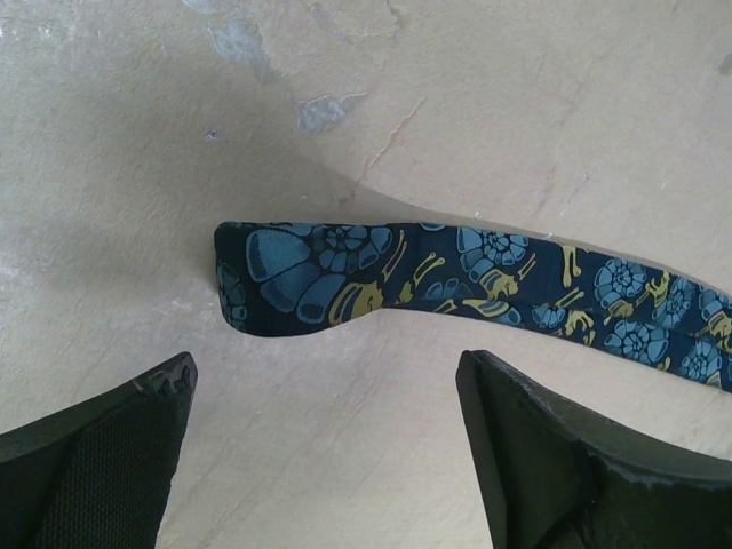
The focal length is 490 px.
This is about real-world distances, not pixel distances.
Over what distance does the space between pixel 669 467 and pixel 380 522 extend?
235 millimetres

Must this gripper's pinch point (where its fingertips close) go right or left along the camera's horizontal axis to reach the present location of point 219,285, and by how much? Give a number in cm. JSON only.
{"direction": "left", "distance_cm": 4.5}

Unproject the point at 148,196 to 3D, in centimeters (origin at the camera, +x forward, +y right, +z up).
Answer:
(16.7, -7.4, 2.7)

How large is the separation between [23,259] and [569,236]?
0.242 metres

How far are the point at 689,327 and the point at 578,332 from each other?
10.1 centimetres

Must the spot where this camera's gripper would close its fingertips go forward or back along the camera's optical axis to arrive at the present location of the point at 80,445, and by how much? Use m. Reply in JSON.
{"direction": "back", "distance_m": 0.062}

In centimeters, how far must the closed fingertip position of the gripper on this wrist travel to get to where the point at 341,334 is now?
7.1

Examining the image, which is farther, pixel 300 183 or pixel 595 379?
pixel 595 379

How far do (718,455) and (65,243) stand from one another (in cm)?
51.8

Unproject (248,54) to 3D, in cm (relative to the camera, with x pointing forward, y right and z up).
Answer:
(16.6, -4.0, 7.4)

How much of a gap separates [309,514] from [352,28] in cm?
22.2

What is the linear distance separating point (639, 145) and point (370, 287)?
0.581 ft

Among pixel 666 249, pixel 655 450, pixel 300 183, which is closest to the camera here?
pixel 655 450

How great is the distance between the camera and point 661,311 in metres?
0.302

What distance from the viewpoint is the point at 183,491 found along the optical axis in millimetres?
210

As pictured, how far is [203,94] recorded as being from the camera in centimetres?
16.4

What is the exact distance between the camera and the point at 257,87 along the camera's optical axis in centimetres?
17.1

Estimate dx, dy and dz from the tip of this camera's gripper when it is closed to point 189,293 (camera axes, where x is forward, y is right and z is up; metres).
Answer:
(0.036, -0.057, 0.019)

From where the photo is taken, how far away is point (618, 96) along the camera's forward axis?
24.3cm

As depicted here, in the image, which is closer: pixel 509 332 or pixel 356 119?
pixel 356 119

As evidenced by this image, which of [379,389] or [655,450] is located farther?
[379,389]

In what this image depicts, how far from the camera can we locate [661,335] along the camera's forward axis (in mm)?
317

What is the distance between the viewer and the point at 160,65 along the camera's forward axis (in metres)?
0.156

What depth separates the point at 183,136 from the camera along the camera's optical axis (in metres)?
0.166

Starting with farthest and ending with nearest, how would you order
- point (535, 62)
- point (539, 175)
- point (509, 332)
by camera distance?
point (509, 332), point (539, 175), point (535, 62)

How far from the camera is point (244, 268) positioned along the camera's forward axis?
0.162m

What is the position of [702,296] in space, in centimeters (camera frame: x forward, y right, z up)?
(31.6, 21.7, -1.4)
